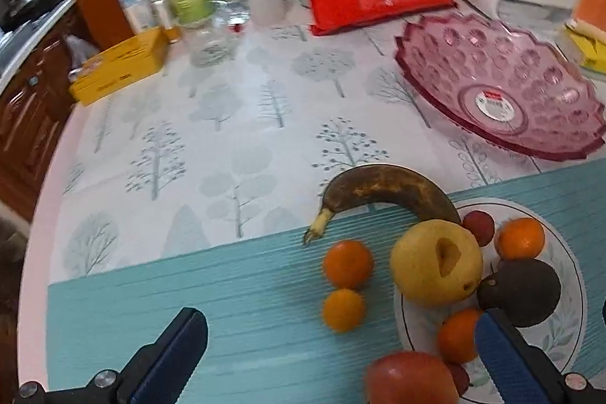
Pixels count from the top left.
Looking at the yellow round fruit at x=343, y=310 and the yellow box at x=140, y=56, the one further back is the yellow box.
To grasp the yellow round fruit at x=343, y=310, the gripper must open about 34 mm.
